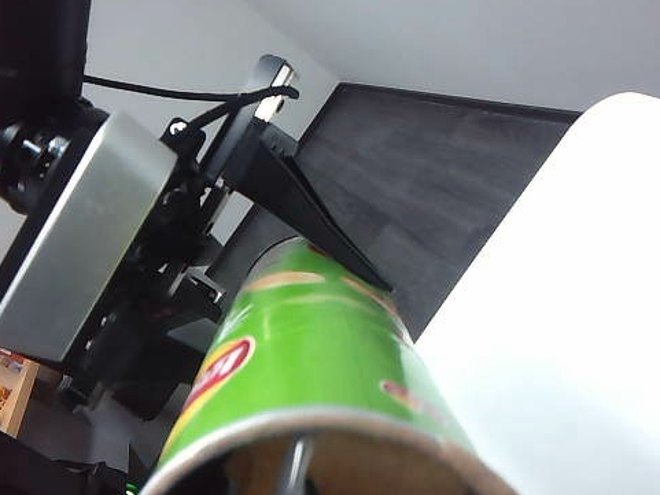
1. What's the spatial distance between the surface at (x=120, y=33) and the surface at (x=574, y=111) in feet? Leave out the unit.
6.2
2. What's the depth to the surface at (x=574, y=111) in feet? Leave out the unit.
5.5
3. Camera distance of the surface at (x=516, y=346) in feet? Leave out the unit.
1.8
